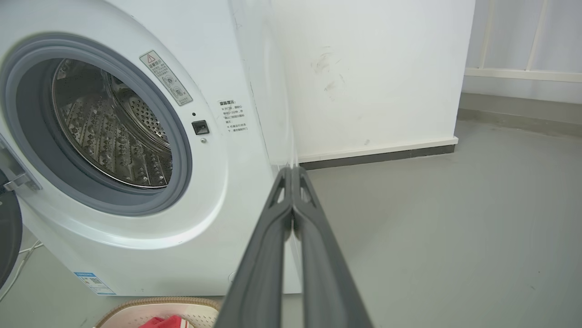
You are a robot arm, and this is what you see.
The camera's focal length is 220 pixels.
Q: Quick check: how far is the white railing seen at (523, 73) from point (210, 287)? Round it.
A: 169cm
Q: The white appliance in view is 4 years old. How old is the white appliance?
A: It is 4 years old.
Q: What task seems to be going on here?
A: It looks like a gripper is being used to do the laundry.
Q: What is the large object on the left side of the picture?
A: It is a front-loading washing machine.
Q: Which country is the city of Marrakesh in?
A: Morocco
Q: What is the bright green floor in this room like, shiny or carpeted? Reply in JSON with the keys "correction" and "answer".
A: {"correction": "The floor is grey, not bright green.", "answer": "It is a smooth, slightly shiny floor with no carpet."}
